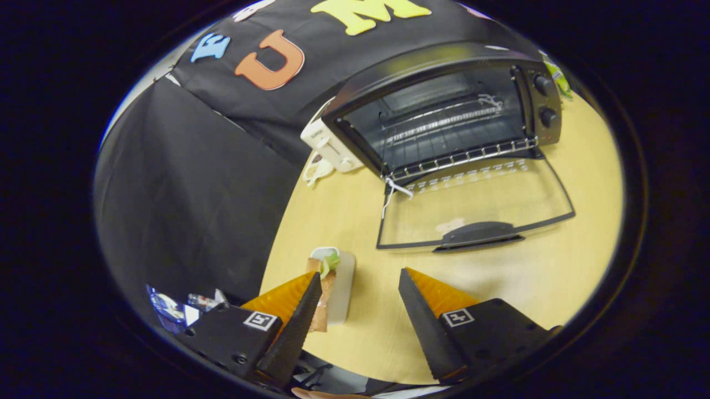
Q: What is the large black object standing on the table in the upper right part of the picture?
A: It is a toaster oven.
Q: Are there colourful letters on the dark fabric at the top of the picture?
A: Yes, there are colourful letters on the dark fabric.
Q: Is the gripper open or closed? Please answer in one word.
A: Open
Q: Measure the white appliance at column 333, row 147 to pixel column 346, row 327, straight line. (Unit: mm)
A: approx. 395 millimeters
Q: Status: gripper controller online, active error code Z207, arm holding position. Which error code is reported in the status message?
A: Error code Z207
